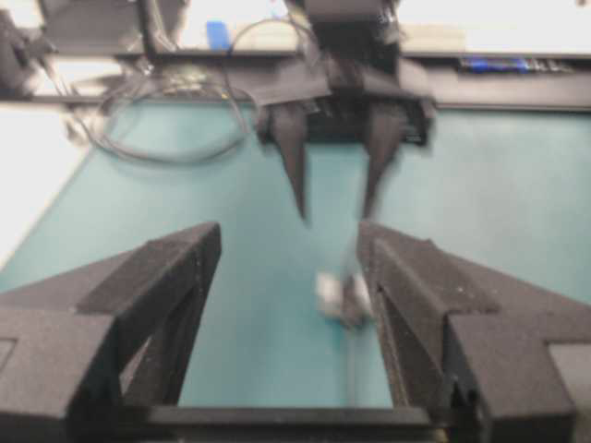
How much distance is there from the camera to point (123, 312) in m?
0.084

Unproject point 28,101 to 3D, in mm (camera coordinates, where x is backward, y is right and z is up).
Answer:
(-893, -393, 190)

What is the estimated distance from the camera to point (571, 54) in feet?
3.232

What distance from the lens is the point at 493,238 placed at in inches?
23.68

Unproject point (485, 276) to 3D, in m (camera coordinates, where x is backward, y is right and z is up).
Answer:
(-0.102, 0.033, -0.008)

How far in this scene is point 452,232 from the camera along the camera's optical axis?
0.611 meters

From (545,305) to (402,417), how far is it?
31 millimetres

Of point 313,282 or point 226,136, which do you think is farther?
point 226,136

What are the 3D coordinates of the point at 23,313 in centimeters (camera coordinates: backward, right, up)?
(-8.1, -3.6, -1.1)

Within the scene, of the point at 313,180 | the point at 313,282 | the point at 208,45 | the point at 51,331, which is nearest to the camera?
the point at 51,331

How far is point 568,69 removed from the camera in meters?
0.969

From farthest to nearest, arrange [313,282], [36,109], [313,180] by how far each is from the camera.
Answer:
[36,109] > [313,180] > [313,282]

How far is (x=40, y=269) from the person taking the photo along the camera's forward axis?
56.5 centimetres

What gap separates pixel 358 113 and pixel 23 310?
0.334 metres

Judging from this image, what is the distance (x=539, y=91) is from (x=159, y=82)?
22.75 inches

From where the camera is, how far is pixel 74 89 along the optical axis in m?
0.924

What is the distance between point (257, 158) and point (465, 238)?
0.276 m

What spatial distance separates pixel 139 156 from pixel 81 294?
676 mm

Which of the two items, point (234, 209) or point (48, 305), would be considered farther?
point (234, 209)

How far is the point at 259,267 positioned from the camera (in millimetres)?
566

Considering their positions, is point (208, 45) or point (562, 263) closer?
point (562, 263)

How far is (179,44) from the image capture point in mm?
1102

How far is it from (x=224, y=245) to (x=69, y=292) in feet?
1.655
